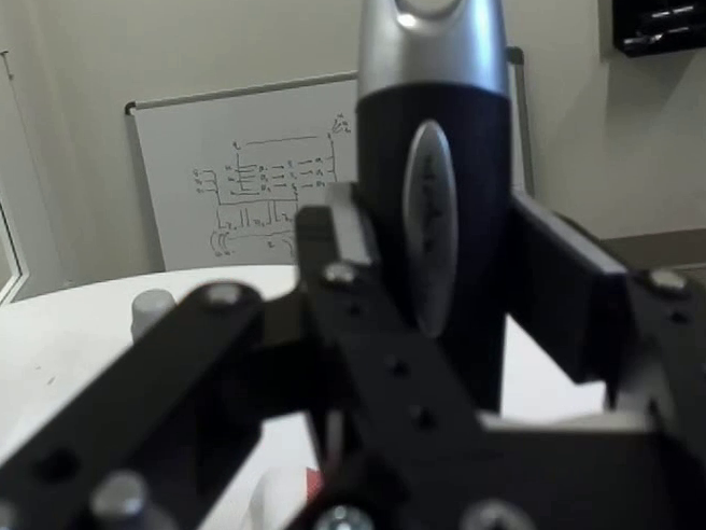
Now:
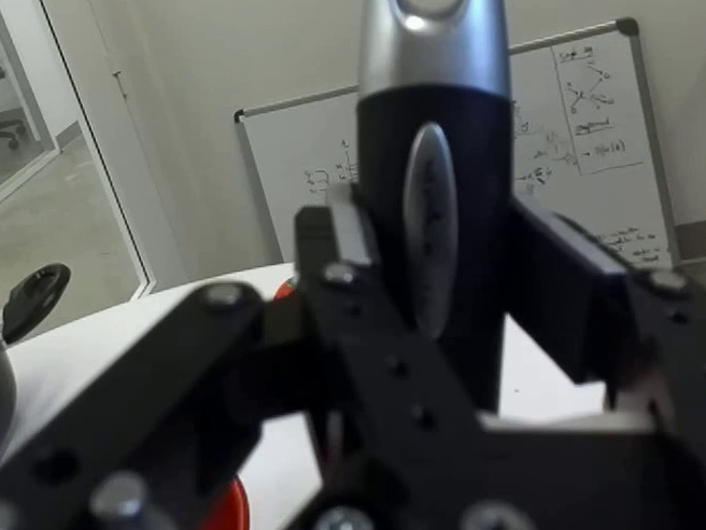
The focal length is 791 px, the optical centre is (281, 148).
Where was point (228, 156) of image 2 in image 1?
[114, 149]
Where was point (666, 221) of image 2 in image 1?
hidden
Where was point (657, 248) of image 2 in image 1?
hidden
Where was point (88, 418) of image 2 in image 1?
on the gripper
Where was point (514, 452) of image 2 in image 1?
on the gripper
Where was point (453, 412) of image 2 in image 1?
on the gripper
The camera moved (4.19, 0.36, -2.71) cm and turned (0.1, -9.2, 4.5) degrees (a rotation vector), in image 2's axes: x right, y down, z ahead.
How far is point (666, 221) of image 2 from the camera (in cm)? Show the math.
Match in image 1: hidden, so can't triangulate
Depth ≈ 200.4 cm
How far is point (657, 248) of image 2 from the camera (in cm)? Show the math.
Match in image 1: hidden, so can't triangulate
Depth ≈ 203.1 cm
